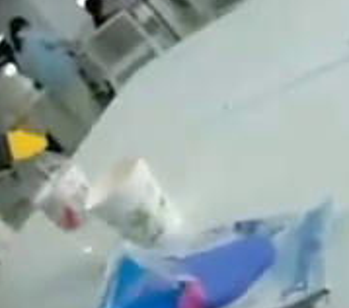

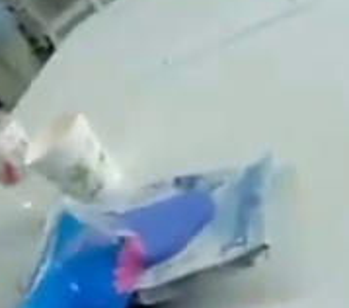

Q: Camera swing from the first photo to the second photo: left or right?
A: right
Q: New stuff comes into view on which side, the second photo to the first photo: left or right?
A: left
